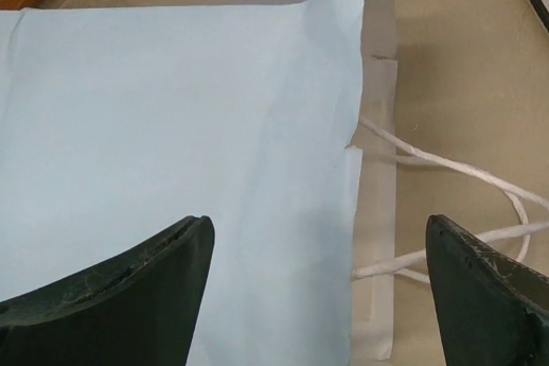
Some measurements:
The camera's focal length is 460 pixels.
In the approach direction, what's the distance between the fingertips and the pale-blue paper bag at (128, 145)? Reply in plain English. 8.0 cm.
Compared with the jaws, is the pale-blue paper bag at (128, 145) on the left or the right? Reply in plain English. Hmm, left.
